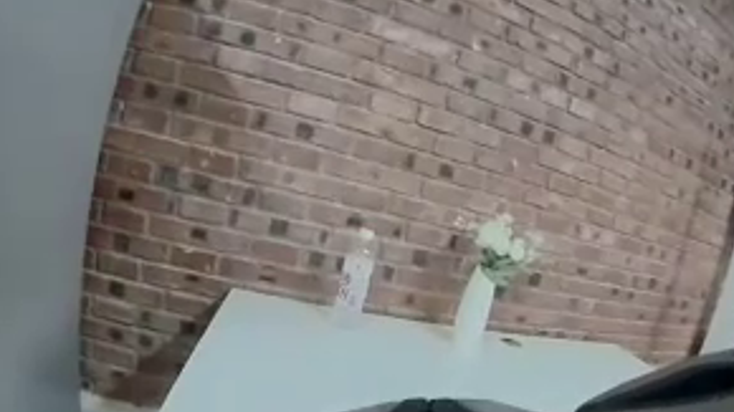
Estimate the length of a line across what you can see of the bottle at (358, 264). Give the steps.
Physical size ≈ 21.0 cm
Endpoints: (345, 320), (368, 227)
Size in the image = √((368 − 345)² + (320 − 227)²) = 96 px
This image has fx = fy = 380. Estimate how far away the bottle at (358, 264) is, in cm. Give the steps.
Depth = focal length × physical size ÷ size in the image = 380 × 21.0 ÷ 96 = 83.1 cm
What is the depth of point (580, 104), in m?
1.07
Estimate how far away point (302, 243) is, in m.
0.88
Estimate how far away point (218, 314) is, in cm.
69.4
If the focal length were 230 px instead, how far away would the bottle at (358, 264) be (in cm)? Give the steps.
Depth = focal length × physical size ÷ size in the image = 230 × 21.0 ÷ 96 = 50.3 cm
